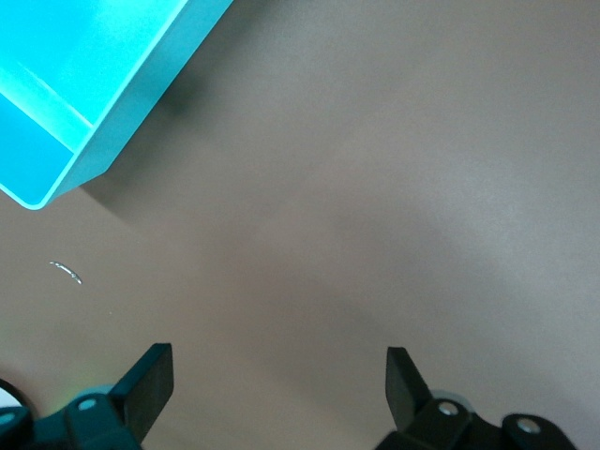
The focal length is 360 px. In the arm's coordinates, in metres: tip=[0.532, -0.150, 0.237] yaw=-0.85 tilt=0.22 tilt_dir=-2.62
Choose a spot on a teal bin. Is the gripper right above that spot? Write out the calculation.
Teal bin: at (88, 66)
Going straight down, the gripper lands at: (302, 219)
Error right in the image ≈ -0.208 m
Error up in the image ≈ 0.159 m
Image right, in the arm's axes = (cos(yaw), sin(yaw)) = (cos(-0.85), sin(-0.85)) = (0.660, -0.751)
Image up, in the arm's axes = (-sin(yaw), cos(yaw)) = (0.751, 0.660)
Move = error right × image right + error up × image up = -0.208 × (0.660, -0.751) + 0.159 × (0.751, 0.660) = (-0.018, 0.261) m
Target = tip + move = (0.532, -0.150) + (-0.018, 0.261) = (0.514, 0.111) m
Distance to move = √((-0.018)² + 0.261²) = 0.262 m
Lined up (within 0.02 m)? 0.262 ≥ 0.02, so no
